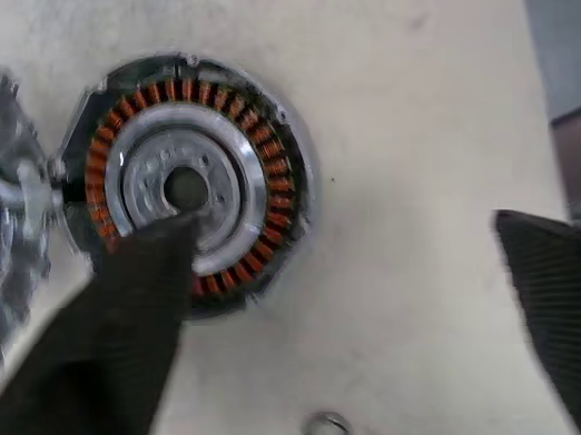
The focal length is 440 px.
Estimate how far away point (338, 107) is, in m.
0.15
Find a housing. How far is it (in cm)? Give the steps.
Location: (188, 185)
Edges: (77, 110), (301, 243)
Apparent span = √((301 − 77)² + (243 − 110)²) = 261 px
Actual span ≈ 9.3 cm
Depth = focal length × actual span ÷ apparent span = 440 × 9.3 ÷ 261 = 15.7 cm
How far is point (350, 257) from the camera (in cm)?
16.2
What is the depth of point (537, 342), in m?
0.09
